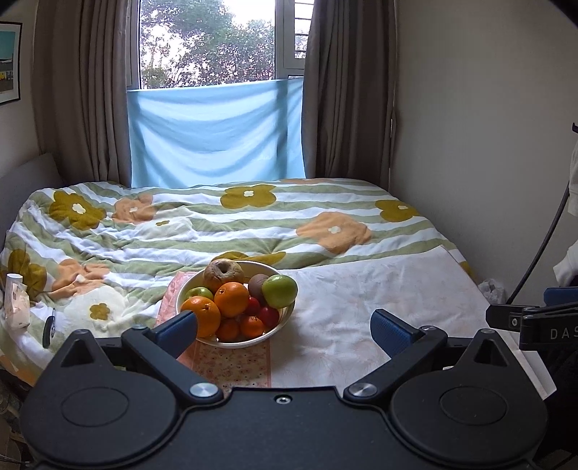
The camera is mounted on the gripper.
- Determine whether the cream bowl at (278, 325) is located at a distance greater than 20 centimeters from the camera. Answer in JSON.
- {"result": true}
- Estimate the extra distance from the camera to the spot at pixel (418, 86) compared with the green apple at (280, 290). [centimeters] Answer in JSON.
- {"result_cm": 70.4}
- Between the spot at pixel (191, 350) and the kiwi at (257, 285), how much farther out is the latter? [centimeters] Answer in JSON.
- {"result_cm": 7.3}
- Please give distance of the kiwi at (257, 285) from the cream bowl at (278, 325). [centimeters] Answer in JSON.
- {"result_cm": 9.2}
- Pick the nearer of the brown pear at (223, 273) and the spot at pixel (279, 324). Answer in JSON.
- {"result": "spot at pixel (279, 324)"}
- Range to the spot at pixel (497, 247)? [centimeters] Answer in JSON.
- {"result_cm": 83.2}
